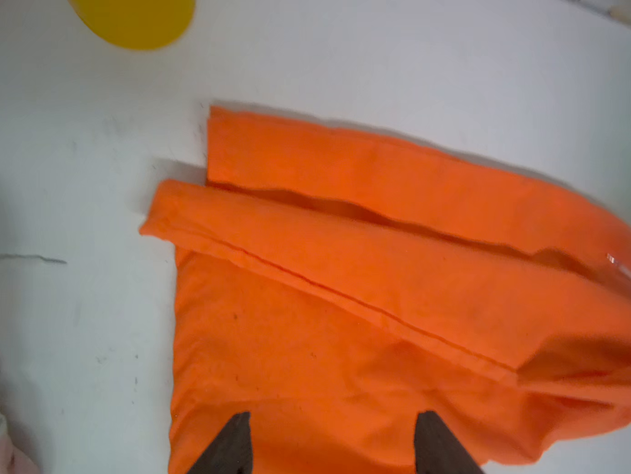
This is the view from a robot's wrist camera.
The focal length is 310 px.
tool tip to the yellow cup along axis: 0.201 metres
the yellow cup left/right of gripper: left
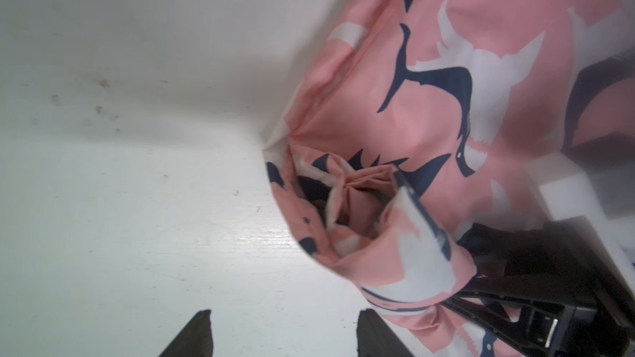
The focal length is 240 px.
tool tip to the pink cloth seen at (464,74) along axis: 0.122 metres
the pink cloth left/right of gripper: right
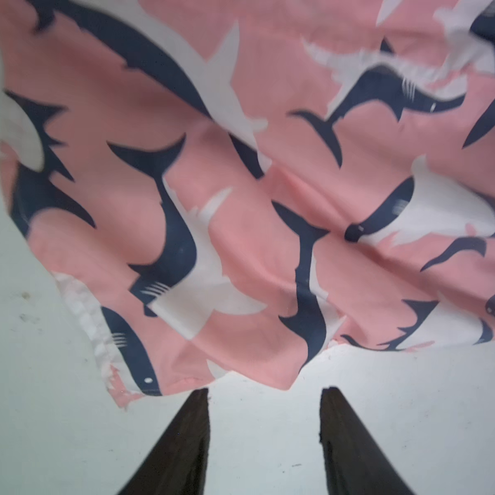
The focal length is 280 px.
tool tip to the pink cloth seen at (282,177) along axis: 0.139 metres
